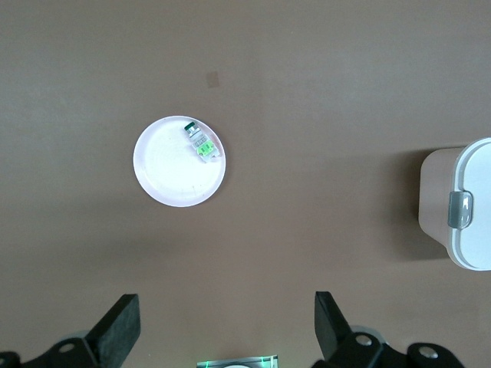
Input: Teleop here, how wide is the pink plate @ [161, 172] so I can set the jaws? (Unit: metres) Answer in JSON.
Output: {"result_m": 0.187}
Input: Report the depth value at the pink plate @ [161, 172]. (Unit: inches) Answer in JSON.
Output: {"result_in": 24.3}
